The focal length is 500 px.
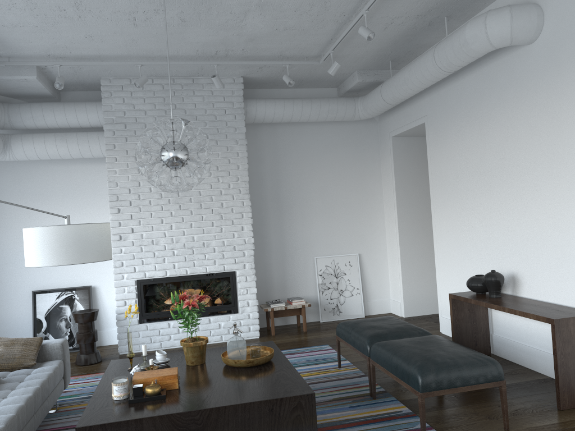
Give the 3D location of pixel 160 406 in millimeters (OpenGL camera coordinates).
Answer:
(-726, -1089, -2844)

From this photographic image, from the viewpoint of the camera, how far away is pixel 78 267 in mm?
6233

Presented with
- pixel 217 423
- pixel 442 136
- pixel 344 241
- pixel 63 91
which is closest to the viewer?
pixel 217 423

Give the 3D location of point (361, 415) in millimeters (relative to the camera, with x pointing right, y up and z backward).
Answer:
(518, -1403, -3490)

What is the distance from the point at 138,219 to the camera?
584 centimetres

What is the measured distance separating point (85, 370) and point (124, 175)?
2187mm

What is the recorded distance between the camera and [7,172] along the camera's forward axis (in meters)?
6.09

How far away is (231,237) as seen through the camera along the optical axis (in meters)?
6.05

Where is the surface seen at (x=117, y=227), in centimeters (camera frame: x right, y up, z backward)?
(-197, -14, -578)

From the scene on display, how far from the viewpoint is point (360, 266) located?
276 inches

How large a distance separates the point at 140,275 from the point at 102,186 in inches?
53.0

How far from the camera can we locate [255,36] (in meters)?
4.85

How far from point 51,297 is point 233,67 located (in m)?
3.56

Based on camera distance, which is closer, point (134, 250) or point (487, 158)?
point (487, 158)

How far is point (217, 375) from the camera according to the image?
3.36 metres

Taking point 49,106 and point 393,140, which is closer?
point 49,106

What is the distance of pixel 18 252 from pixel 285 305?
3.35m

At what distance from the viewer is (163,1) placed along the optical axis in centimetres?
369

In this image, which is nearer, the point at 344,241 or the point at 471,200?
the point at 471,200

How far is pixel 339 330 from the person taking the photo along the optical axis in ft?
14.8

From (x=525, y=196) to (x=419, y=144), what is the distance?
2739 millimetres

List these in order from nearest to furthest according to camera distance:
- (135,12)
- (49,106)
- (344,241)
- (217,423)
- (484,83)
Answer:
(217,423) < (135,12) < (484,83) < (49,106) < (344,241)

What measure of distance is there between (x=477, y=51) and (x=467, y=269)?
7.12 feet
